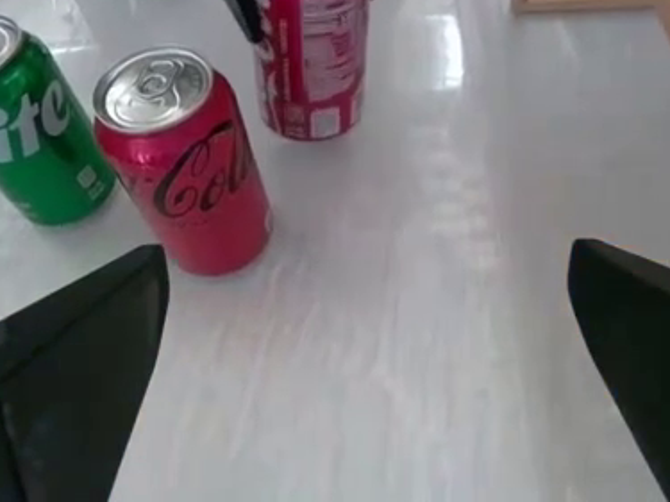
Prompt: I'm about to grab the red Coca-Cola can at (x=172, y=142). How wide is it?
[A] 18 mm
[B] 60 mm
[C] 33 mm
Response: [B] 60 mm

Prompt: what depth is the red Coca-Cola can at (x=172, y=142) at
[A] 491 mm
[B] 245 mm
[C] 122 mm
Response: [B] 245 mm

